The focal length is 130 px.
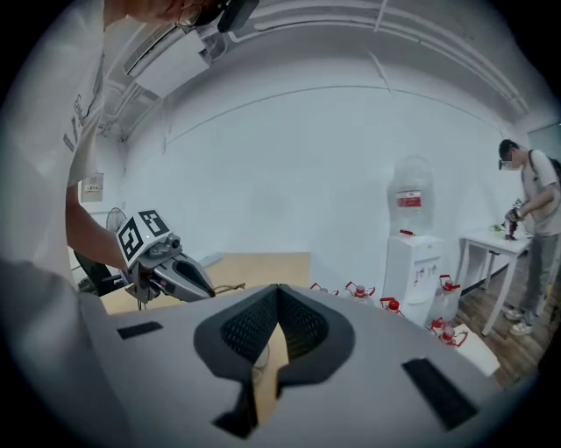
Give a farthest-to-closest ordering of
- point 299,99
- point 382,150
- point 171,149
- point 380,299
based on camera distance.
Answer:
1. point 171,149
2. point 299,99
3. point 382,150
4. point 380,299

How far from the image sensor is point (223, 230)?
117.2cm

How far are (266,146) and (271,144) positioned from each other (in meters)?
0.040

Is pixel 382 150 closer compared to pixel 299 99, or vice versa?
pixel 382 150

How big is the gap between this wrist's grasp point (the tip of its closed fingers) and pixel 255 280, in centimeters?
60.5

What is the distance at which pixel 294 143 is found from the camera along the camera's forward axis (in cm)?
96.1

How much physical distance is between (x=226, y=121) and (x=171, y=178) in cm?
96.6

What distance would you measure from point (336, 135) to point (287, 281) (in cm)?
107.4

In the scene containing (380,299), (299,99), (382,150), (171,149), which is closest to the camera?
(380,299)

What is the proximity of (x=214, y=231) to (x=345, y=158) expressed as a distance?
130.5 cm

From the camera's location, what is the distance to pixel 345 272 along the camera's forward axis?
3.093 ft

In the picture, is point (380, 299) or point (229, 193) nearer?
point (380, 299)

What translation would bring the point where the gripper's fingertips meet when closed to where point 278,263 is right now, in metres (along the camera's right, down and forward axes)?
(-0.011, 0.227, 0.730)

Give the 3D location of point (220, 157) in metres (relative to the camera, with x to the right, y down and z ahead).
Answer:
(-0.578, -0.611, 1.125)

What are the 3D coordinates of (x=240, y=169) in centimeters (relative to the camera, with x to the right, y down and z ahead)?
(-35.3, -45.3, 108.5)

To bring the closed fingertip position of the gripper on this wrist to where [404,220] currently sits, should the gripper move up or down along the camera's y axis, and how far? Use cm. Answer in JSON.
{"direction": "up", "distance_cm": 5.9}

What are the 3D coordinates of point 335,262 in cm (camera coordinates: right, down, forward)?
(42.0, 31.9, 95.9)

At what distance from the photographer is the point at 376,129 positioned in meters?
0.792

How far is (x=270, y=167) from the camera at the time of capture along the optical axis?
3.356ft

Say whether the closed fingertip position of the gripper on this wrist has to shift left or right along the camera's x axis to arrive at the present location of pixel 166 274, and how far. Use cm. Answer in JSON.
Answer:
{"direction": "left", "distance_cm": 16.7}

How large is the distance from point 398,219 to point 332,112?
969 mm

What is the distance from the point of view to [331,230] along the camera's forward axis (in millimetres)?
951

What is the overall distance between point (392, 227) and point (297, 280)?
0.820m

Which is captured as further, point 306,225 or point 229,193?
point 229,193

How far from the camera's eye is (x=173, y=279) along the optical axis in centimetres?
15.7

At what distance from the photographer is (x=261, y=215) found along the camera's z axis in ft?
3.515

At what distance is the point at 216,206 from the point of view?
46.18 inches
